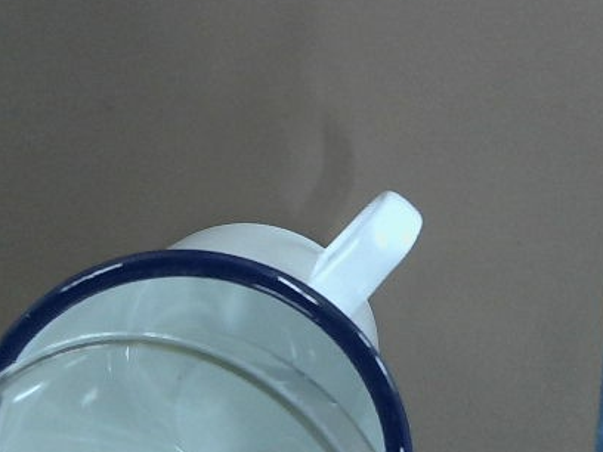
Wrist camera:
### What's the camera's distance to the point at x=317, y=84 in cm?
About 25.2 cm.

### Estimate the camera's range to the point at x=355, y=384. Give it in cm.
About 16.7 cm.

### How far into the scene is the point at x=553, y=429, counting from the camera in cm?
About 26.2 cm.

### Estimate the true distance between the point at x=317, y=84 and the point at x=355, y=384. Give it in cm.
About 12.4 cm.

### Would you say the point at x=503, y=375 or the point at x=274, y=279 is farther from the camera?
The point at x=503, y=375.

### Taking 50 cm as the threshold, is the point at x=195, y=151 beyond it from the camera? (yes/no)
No.

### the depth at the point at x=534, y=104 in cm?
About 24.7 cm.

